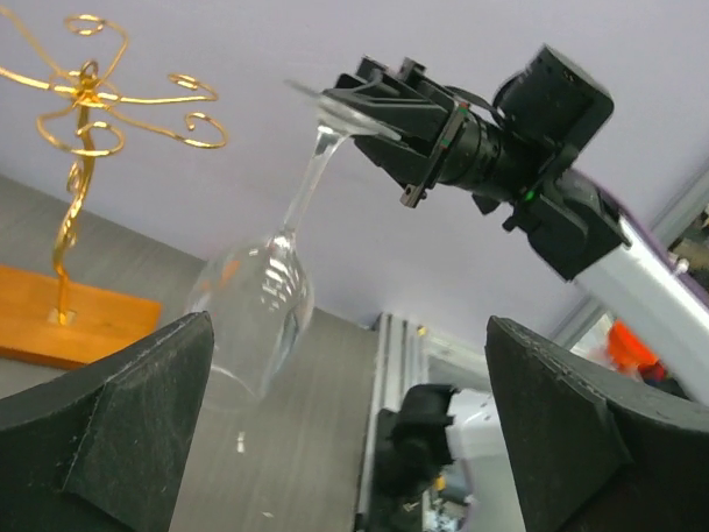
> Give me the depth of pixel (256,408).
64.0 centimetres
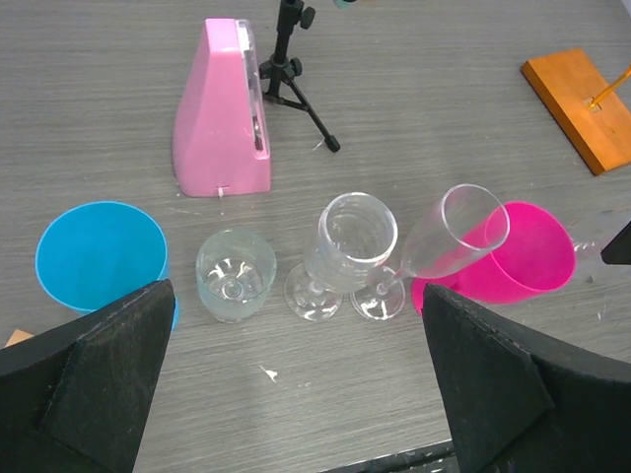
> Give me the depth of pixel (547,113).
67.0 centimetres
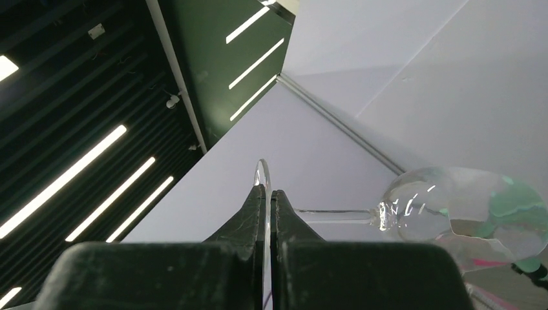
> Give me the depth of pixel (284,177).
100.5 centimetres
